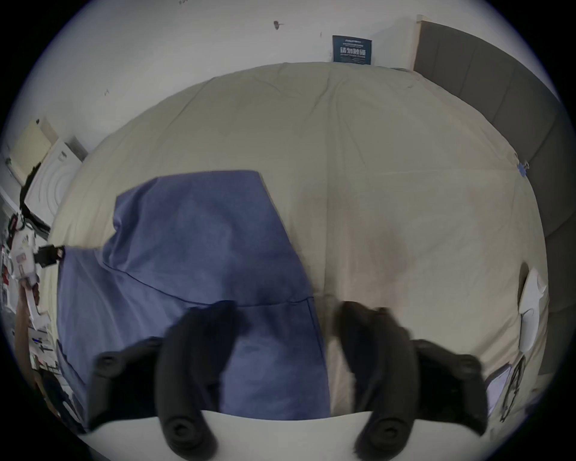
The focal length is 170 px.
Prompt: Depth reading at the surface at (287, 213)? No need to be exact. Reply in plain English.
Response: Depth: 141 mm.

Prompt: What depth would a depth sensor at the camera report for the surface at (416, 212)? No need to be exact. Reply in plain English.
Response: Around 126 mm.

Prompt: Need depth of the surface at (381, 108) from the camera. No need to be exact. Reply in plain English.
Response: Looks like 198 mm.

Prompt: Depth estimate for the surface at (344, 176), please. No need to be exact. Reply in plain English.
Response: It's 149 mm away.

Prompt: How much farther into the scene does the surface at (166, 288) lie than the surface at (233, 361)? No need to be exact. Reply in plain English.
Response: It's 20 mm deeper.

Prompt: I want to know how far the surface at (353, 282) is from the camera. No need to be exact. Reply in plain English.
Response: Somewhere near 113 mm.

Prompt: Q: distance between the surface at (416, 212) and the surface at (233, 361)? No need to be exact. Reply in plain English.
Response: I get 195 mm.

